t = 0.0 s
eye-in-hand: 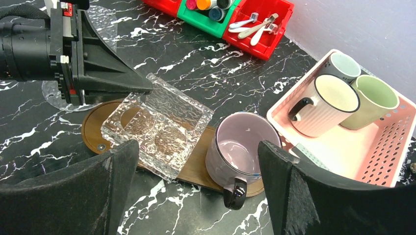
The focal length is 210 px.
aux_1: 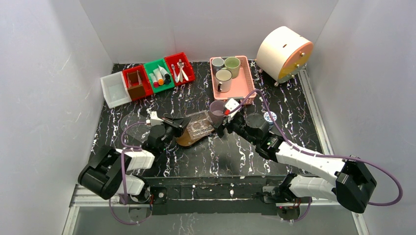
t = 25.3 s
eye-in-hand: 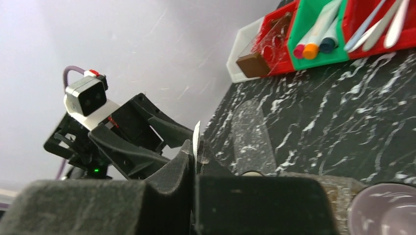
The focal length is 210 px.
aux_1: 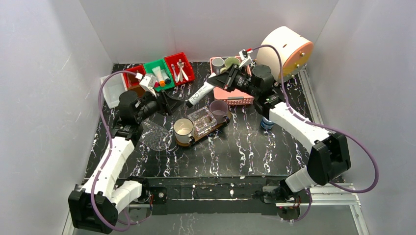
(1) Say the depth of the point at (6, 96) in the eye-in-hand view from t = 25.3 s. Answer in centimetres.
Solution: 56 centimetres
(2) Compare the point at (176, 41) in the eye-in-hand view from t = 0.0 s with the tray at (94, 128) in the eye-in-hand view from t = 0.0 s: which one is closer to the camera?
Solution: The tray at (94, 128) in the eye-in-hand view from t = 0.0 s
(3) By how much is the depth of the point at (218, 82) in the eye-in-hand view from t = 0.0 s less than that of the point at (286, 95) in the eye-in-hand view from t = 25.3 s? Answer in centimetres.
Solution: 8 centimetres
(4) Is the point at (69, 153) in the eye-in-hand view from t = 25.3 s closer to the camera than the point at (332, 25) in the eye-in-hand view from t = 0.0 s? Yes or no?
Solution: Yes
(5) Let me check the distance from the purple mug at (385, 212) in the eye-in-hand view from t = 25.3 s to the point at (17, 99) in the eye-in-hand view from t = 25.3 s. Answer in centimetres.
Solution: 83 centimetres
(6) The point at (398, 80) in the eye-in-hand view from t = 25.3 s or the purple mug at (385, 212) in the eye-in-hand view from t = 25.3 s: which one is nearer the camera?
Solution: The purple mug at (385, 212) in the eye-in-hand view from t = 25.3 s
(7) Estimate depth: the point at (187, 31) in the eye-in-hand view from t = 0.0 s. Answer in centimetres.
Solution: 52 centimetres
